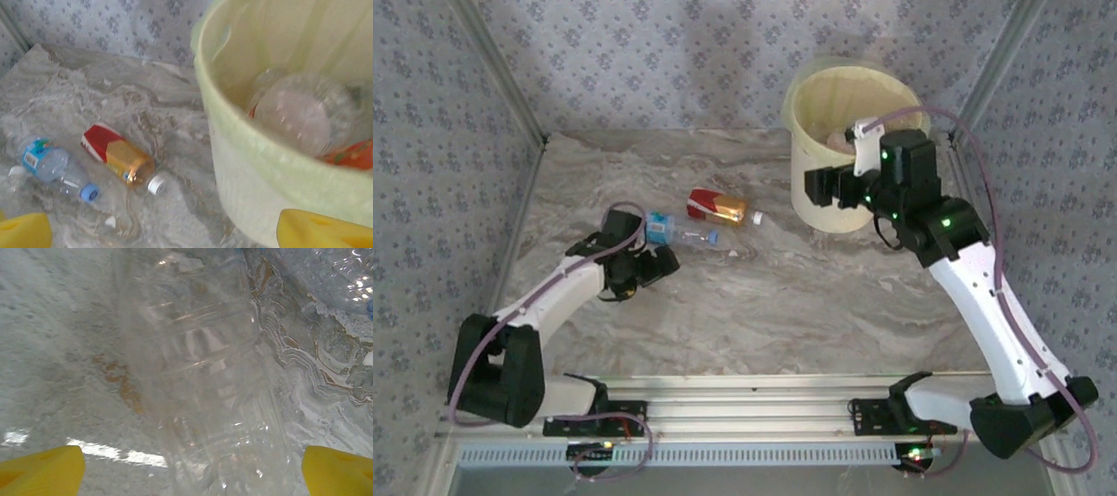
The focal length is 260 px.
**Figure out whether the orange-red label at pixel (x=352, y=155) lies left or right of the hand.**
right

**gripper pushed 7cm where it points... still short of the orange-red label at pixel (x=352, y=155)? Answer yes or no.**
yes

